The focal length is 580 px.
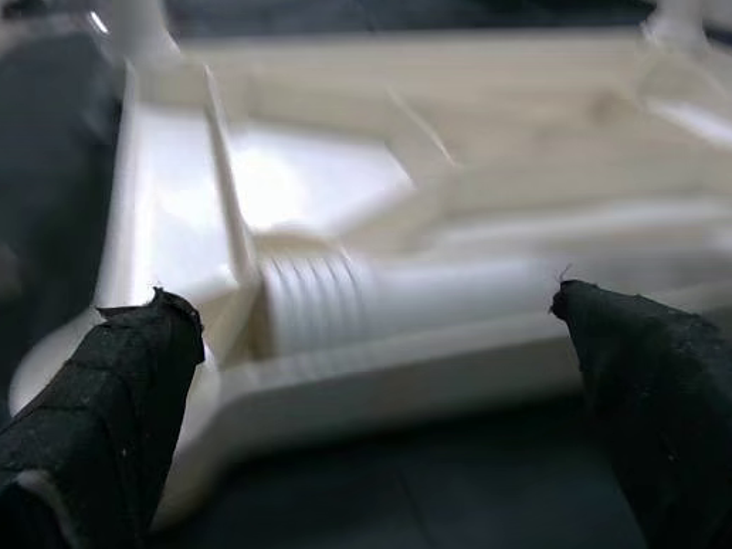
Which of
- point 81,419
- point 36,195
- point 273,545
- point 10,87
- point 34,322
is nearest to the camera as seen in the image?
point 81,419

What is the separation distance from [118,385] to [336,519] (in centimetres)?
12.3

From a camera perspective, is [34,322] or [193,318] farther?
[34,322]

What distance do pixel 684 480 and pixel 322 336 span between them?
11.7 centimetres

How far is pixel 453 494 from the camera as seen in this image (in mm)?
183

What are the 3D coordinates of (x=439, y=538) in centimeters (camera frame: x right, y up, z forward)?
(2.1, -7.8, 17.3)

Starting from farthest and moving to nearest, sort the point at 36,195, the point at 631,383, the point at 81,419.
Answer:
the point at 36,195, the point at 631,383, the point at 81,419

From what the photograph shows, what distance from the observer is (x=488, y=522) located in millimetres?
177

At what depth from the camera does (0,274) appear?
25.9 cm

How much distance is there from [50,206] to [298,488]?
22.6cm

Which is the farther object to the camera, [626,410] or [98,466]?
[626,410]

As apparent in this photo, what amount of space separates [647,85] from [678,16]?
0.243 ft

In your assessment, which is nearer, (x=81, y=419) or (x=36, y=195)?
(x=81, y=419)

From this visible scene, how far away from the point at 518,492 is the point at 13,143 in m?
0.375

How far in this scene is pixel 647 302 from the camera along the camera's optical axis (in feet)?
0.295

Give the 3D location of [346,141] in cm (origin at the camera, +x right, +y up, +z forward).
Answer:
(-1.2, 8.0, 34.1)

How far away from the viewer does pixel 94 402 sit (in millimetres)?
66

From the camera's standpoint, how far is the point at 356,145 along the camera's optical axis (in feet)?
1.104

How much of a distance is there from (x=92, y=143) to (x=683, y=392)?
38.4 cm

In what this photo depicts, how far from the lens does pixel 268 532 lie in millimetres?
170

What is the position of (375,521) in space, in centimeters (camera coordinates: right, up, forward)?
(0.2, -7.5, 17.5)

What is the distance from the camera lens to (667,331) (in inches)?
3.10

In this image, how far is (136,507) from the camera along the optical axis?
0.074m
